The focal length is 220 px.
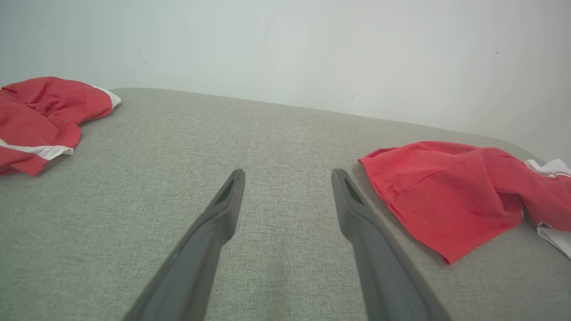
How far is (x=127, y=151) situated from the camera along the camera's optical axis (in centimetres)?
24.7

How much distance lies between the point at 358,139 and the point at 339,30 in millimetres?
361

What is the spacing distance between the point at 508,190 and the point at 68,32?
0.919 m

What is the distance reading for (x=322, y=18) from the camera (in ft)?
1.732

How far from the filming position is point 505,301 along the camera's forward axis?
18.5 cm

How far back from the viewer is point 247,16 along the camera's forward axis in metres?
0.518

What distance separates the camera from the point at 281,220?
0.206 meters

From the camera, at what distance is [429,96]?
656mm

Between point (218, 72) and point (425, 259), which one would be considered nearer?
point (425, 259)

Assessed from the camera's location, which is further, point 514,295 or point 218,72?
point 218,72

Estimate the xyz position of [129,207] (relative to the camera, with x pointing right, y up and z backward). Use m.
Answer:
(-0.144, -0.034, -0.193)

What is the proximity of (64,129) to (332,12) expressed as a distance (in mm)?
578

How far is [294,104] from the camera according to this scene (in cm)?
64.8

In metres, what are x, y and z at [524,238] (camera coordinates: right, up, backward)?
(0.283, -0.083, -0.244)

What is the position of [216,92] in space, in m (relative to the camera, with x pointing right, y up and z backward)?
(-0.201, 0.222, -0.613)

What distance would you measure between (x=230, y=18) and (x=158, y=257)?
1.851ft

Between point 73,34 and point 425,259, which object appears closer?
point 425,259

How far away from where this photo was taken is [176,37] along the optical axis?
1.748 ft

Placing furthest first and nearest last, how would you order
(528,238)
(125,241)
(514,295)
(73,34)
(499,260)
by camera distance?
(73,34) → (528,238) → (499,260) → (514,295) → (125,241)

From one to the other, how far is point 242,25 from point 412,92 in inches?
20.33

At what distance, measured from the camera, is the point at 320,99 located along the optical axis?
0.644m

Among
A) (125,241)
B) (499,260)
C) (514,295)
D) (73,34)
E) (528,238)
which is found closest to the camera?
(125,241)

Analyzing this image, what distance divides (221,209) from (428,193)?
0.754ft
